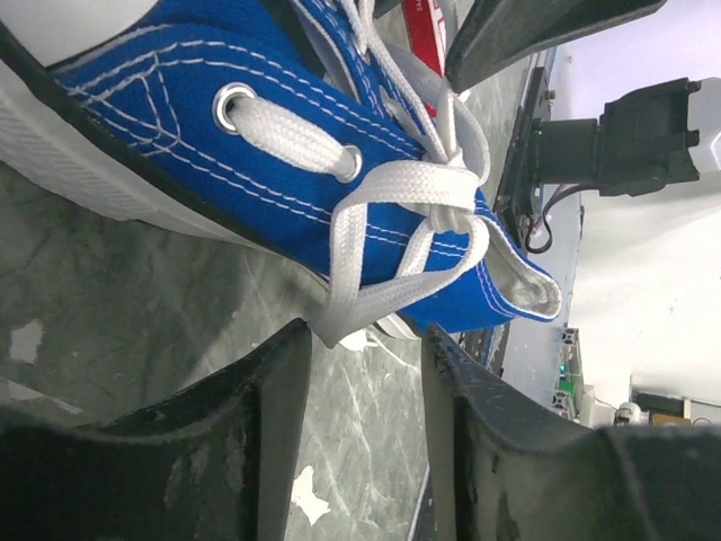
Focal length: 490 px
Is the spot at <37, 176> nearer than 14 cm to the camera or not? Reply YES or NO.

YES

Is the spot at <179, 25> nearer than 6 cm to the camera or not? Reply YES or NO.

NO

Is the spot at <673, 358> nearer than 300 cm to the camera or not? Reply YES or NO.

YES

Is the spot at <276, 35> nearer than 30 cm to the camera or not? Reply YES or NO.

YES

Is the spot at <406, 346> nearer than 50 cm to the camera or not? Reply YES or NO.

YES

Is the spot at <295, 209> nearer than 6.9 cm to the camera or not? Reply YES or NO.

NO

